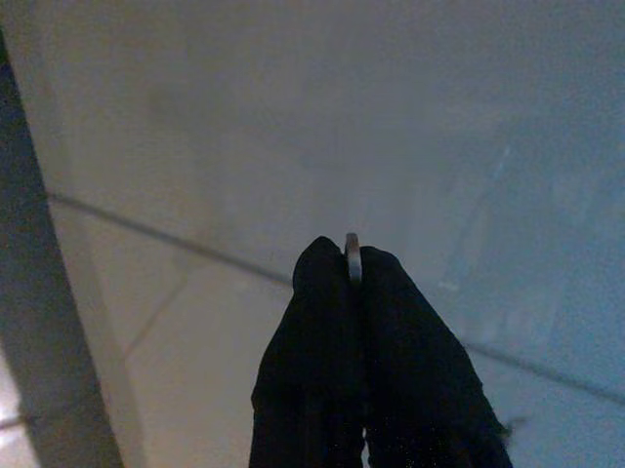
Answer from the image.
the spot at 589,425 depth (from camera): 240 mm.
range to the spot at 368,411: 62 mm.
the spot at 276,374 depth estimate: 63 mm.
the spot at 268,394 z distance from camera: 61 mm.
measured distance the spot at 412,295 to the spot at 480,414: 23 mm.
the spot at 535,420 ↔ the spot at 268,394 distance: 271 mm.
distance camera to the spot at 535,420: 260 mm.
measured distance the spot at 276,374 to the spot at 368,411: 16 mm.
